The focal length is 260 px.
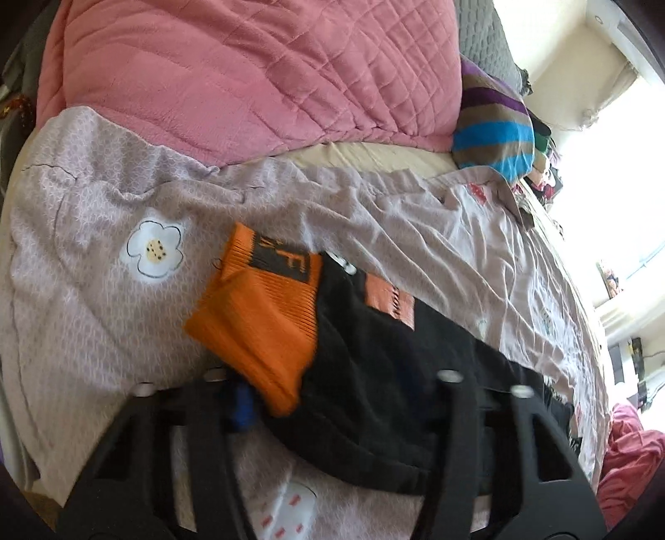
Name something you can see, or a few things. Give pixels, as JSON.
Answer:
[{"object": "pale flowered bedsheet", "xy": [83, 312]}]

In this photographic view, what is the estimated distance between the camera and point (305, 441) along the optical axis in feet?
0.267

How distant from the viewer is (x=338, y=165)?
24.4cm

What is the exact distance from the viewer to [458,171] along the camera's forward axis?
0.423m

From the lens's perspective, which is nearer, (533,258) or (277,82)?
(277,82)

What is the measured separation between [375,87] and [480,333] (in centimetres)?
30.4

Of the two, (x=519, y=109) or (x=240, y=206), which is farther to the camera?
(x=519, y=109)

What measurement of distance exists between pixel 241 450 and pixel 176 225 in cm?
10.8

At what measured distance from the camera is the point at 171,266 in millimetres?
99

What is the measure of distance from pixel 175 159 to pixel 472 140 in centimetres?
56.5

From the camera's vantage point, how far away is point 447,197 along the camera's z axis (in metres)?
0.293

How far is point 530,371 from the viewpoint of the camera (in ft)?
0.645

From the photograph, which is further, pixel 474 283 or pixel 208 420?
pixel 474 283

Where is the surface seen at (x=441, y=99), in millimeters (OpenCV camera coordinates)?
(197, -299, 362)

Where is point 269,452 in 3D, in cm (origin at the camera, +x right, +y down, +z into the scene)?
(-2.6, 7.7, 8.2)

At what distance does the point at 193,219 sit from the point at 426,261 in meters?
0.175

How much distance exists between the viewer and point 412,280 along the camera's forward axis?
7.44 inches

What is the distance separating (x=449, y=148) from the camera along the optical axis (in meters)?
0.479
